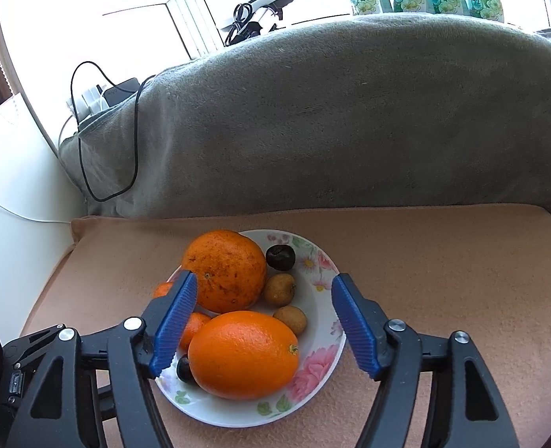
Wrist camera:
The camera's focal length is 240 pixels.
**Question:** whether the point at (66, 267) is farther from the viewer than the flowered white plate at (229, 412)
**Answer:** Yes

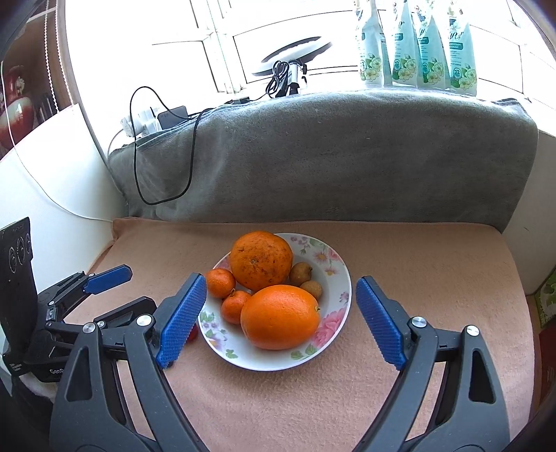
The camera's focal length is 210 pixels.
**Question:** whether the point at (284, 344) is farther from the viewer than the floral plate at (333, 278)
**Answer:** No

